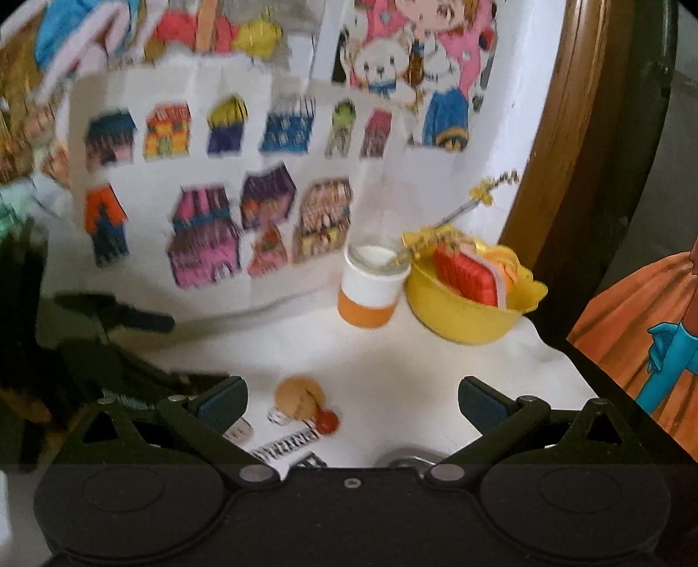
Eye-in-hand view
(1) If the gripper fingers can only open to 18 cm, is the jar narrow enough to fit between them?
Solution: yep
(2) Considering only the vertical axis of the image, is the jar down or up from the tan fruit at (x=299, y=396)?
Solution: up
